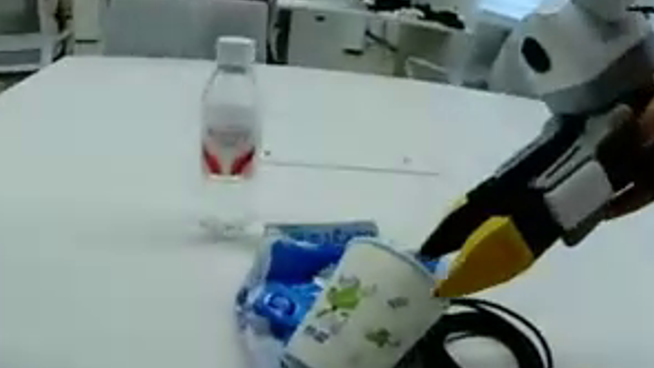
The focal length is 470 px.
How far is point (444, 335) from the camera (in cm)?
33.0
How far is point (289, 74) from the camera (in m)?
1.069
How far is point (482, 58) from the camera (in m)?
2.589
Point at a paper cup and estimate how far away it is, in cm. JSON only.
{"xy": [373, 311], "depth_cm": 24.5}
